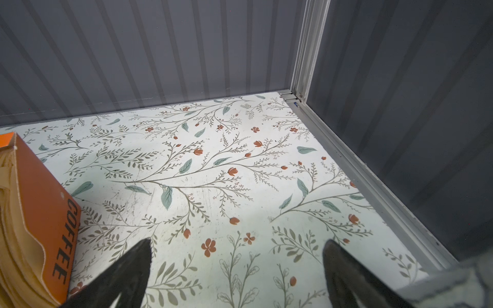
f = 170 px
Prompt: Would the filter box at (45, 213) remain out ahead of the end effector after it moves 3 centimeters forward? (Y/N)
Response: Y

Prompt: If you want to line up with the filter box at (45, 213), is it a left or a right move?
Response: left

